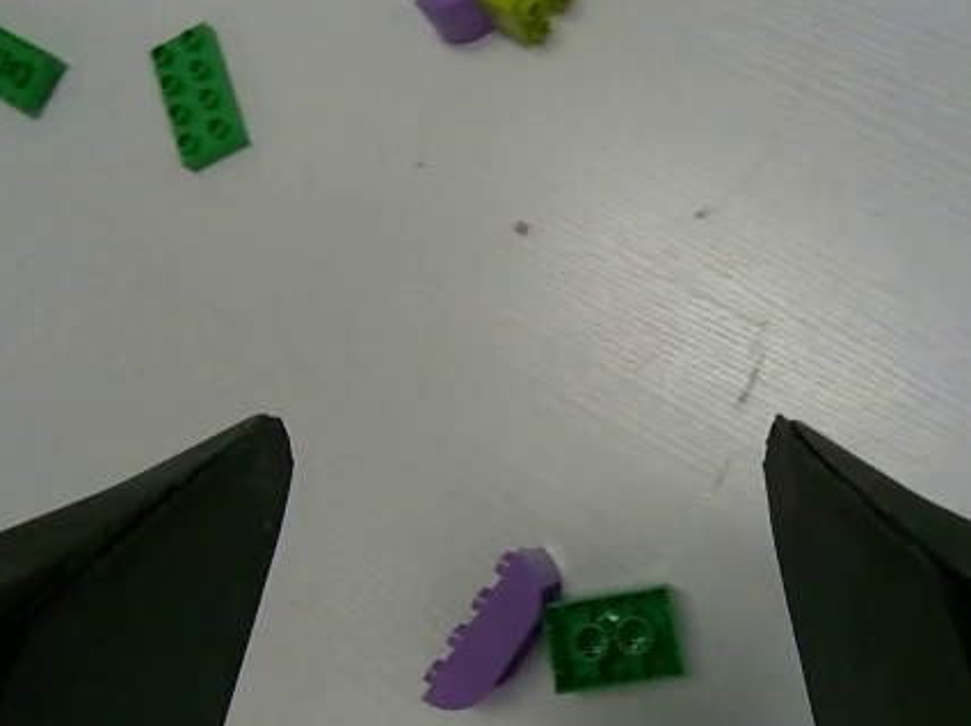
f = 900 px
How far in front of the tool tip does the purple lego @ (490, 644) sit along the approach axis, ignoring sideways offset? Reply in plain English.

Counting only the direction the gripper points, the purple lego @ (490, 644) is ahead of the jaw tips by 34 mm.

Which way is the purple lego @ (490, 644) from the gripper, left or right? Reply in plain English.

To center on the purple lego @ (490, 644), the arm must translate left.

